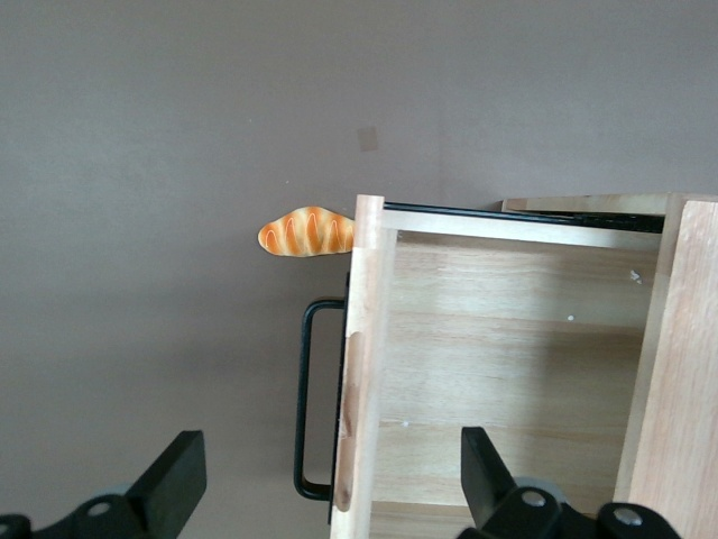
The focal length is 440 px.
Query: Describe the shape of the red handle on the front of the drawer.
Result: The handle is black, and it's a squared-off U shape.
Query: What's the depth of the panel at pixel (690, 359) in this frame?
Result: About 27.0cm
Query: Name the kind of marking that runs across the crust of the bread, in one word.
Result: Stripes
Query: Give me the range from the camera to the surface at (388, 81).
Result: About 54.9cm
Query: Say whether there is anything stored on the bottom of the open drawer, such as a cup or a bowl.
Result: No, just a few tiny specks.
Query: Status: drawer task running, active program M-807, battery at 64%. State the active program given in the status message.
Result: M-807
